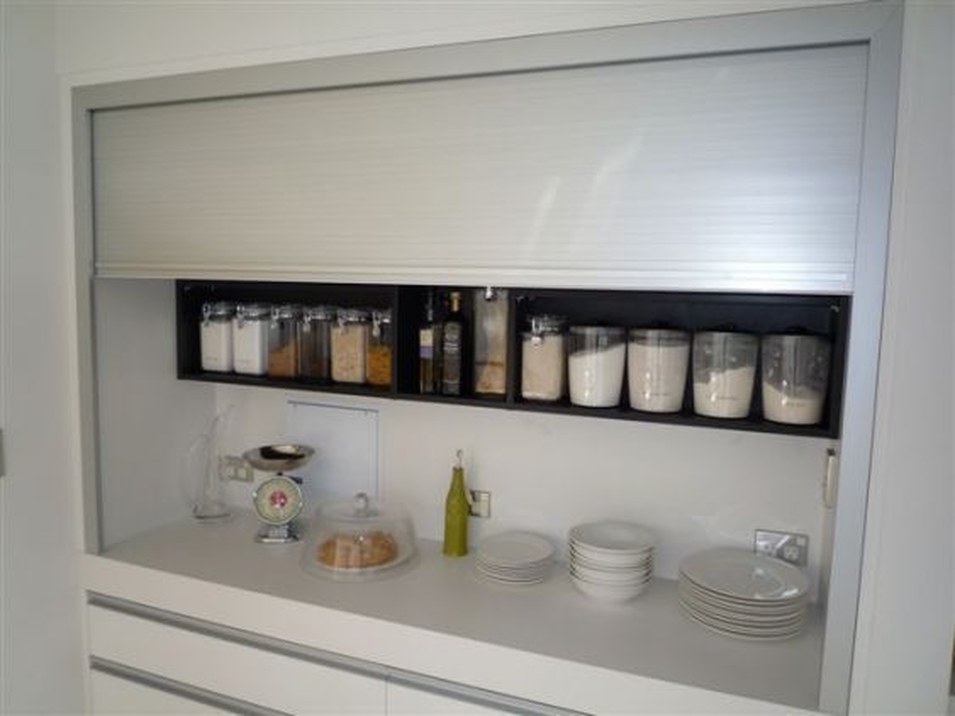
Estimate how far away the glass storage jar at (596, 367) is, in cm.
163.5
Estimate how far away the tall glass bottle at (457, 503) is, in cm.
197.3
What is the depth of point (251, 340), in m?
2.041
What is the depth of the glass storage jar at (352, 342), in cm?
191.8
